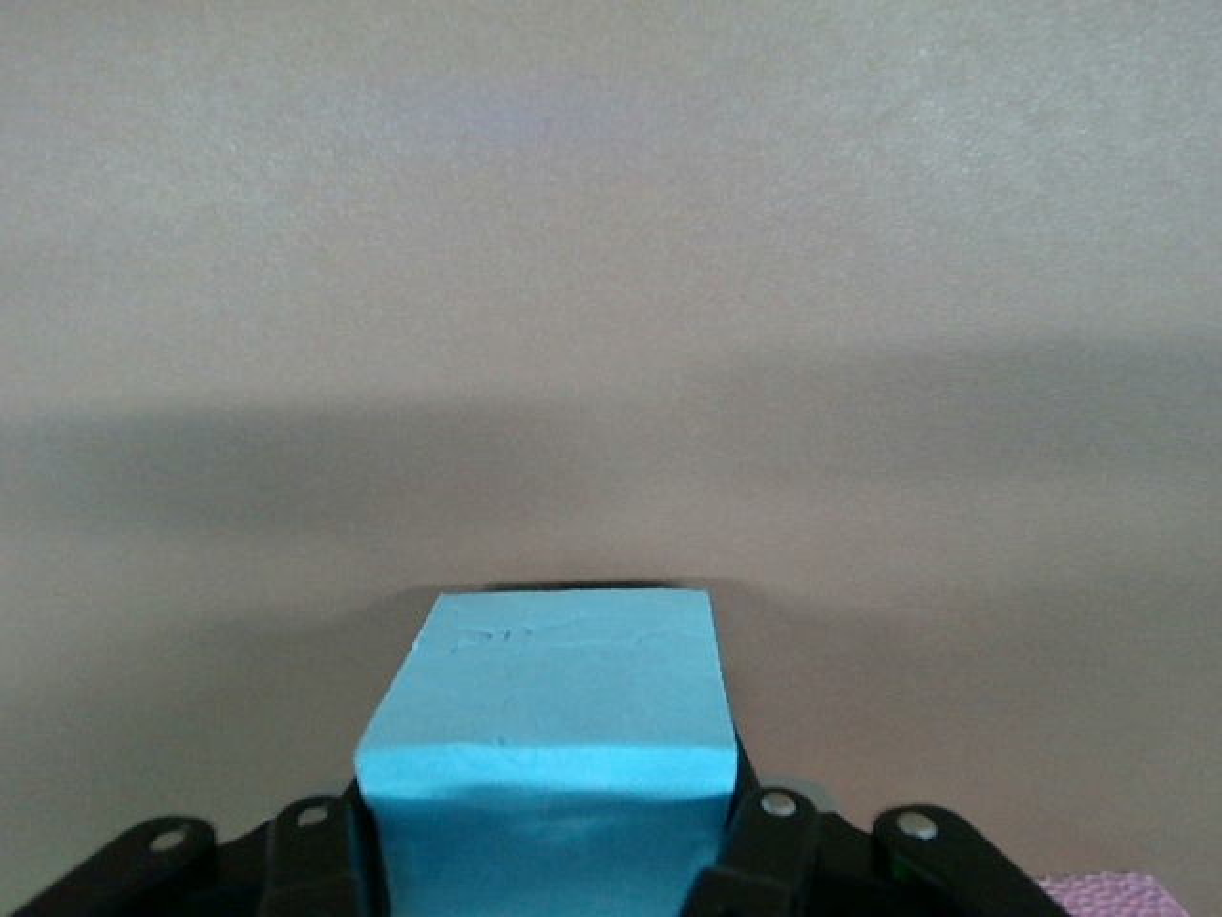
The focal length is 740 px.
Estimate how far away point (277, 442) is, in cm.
18.0
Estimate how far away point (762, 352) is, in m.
0.168
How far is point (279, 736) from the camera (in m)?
0.199
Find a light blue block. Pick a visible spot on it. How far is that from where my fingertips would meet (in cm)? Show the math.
Where the fingertips would meet: at (566, 730), depth ≈ 16.4 cm
Light blue block: at (548, 753), depth ≈ 10.8 cm
Forward = object depth − fingertip depth = 10.8 − 16.4 = -5.6 cm
Right of the fingertips ≈ 0.1 cm
Down from the fingertips ≈ -1.7 cm
Straight-line distance = √(forward² + right² + down²) = √((-5.6)² + 0.1² + (-1.7)²) = 5.9 cm
